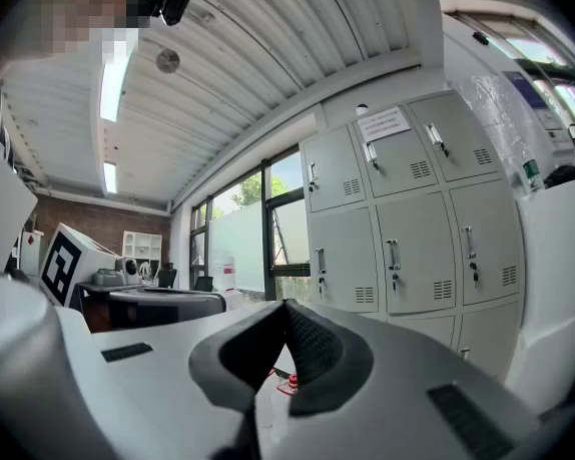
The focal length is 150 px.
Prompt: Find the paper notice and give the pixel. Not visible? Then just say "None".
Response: <383, 122>

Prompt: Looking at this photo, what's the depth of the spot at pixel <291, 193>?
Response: 168 cm.

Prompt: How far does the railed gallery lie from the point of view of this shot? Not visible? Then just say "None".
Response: None

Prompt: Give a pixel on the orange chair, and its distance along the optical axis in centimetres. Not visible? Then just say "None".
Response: None

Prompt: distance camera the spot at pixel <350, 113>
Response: 110 cm.

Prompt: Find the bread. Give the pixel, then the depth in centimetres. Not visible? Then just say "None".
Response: None

